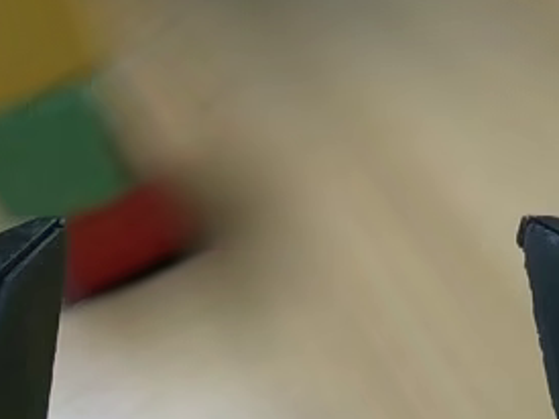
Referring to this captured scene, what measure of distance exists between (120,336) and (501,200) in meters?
0.12

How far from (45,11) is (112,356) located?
0.10 metres

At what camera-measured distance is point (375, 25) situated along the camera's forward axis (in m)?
0.30

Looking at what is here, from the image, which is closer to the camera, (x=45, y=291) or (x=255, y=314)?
(x=45, y=291)

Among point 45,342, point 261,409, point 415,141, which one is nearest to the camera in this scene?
point 45,342

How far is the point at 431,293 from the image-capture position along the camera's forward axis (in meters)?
0.23

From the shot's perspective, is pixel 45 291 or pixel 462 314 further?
pixel 462 314

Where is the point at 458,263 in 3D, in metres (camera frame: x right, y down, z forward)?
(0.051, 0.016, 0.236)

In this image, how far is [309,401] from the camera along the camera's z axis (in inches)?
8.36

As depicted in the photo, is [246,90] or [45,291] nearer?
[45,291]

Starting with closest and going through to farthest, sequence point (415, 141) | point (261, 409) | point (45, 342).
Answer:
point (45, 342)
point (261, 409)
point (415, 141)

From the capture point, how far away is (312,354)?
0.22 meters

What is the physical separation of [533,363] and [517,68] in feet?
0.36

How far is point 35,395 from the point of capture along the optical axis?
0.358 feet

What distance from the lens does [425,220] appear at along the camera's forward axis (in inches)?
9.66

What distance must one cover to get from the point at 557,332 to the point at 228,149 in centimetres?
16.6

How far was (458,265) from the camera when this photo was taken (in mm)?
235

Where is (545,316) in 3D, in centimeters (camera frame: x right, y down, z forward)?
(3.8, 1.5, 11.8)

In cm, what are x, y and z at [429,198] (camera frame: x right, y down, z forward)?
(4.6, -0.3, 25.0)

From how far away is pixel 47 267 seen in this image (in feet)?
0.38

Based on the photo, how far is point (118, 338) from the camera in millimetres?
225

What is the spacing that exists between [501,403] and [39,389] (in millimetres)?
136

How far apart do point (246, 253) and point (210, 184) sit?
3.0 cm
